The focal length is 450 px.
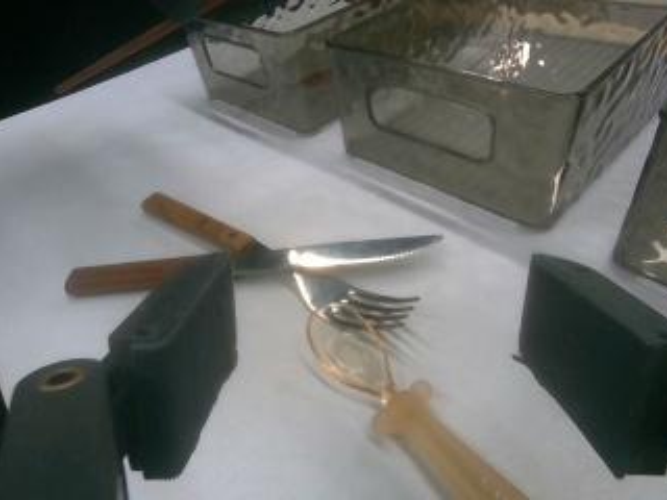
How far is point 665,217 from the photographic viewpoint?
0.18 meters

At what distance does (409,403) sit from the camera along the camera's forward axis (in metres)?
0.17

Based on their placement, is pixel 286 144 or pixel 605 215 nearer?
pixel 605 215

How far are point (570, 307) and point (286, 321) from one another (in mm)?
153

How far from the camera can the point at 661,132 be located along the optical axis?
167mm

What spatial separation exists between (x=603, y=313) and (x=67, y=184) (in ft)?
1.23

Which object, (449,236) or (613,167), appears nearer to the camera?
(449,236)

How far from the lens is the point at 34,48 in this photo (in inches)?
33.38

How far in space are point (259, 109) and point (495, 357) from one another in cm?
27.4

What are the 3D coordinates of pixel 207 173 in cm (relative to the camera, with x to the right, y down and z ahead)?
(-9.1, -5.5, 32.9)

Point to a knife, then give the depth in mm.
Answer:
(334, 253), 237 mm

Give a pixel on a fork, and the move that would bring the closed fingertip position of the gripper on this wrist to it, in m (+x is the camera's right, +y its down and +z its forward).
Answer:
[344,298], offset (-0.004, 0.017, 0.109)

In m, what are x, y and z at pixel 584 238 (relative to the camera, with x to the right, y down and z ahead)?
(0.129, -0.006, 0.230)

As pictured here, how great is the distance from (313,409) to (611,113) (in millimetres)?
203

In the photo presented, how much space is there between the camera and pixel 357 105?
281 millimetres

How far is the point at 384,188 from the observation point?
11.22 inches

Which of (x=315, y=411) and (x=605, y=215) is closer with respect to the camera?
(x=315, y=411)

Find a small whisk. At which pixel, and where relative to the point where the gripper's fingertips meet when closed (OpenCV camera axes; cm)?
[386, 396], offset (1.2, 5.3, 7.0)

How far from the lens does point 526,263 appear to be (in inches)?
8.82

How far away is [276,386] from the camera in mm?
194
